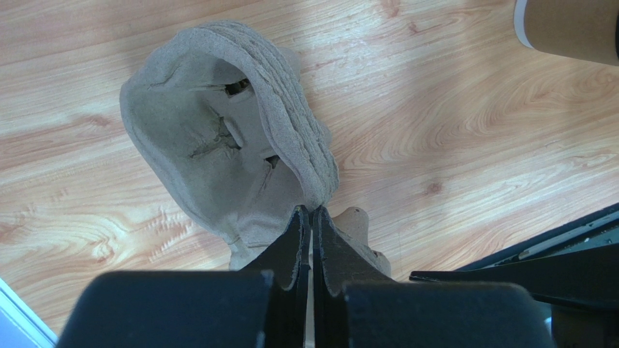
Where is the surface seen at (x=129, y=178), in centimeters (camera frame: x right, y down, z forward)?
(-13.0, 0.1, 21.9)

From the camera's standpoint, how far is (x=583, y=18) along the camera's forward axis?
0.634 feet

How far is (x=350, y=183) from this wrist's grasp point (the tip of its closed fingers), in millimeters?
124

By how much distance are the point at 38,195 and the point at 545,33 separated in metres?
0.372

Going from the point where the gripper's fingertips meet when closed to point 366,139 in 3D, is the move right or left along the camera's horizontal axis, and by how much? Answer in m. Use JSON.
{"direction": "right", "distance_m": 0.044}

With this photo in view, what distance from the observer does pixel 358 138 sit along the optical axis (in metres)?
0.253

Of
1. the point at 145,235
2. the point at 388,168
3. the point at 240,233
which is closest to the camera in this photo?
the point at 240,233

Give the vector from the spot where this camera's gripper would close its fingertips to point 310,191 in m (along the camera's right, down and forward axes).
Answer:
(-0.001, -0.013, -0.016)

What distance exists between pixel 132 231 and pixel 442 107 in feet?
0.872

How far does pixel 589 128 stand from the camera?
1.039ft

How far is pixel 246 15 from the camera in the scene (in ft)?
0.650

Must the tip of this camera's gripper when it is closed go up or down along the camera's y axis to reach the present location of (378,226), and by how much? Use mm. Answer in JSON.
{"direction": "down", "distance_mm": 28}

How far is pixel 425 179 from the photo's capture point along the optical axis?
0.288 m

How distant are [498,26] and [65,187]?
1.121 feet

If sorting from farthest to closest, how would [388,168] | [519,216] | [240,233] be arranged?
1. [519,216]
2. [388,168]
3. [240,233]

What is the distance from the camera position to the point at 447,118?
0.268 m

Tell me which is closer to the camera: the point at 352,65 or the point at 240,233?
the point at 240,233

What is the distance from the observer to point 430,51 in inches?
9.44

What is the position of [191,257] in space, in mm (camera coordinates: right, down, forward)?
(-100, 66, 257)

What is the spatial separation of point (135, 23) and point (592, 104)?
0.398m

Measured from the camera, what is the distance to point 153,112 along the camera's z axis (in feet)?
0.504

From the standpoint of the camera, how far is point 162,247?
247 millimetres

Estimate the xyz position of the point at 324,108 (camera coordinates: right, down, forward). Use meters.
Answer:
(0.008, -0.051, 0.236)

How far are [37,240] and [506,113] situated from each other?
0.389 meters

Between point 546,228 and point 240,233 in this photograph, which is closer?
point 240,233

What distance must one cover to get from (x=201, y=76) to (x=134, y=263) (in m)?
0.171
